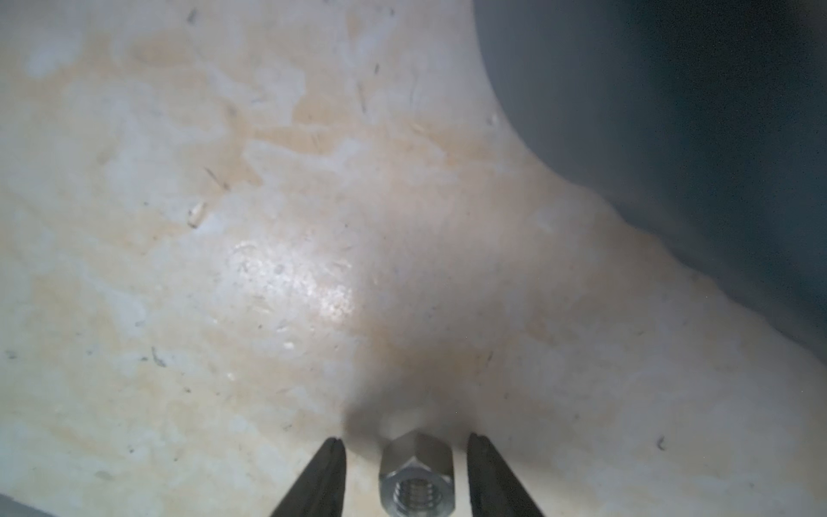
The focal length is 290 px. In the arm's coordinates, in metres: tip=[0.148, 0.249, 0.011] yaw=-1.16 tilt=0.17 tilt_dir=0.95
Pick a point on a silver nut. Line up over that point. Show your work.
Silver nut: at (418, 458)
Where the gripper would land: (410, 439)
Offset right in the picture ≈ 0.004 m
Offset up in the picture ≈ 0.002 m
Picture right, in the arm's axes = (cos(yaw), sin(yaw)) = (cos(-1.16), sin(-1.16)) = (0.399, -0.917)
Picture up, in the arm's axes = (-sin(yaw), cos(yaw)) = (0.917, 0.399)
Move = offset right × picture right + offset up × picture up = 0.004 × (0.399, -0.917) + 0.002 × (0.917, 0.399) = (0.003, -0.003) m
New position = tip + move = (0.148, 0.249) + (0.003, -0.003) = (0.151, 0.246) m
Length of the move = √(0.003² + (-0.003)²) = 0.004 m
Already lined up (within 0.02 m)? 0.004 < 0.02, so yes
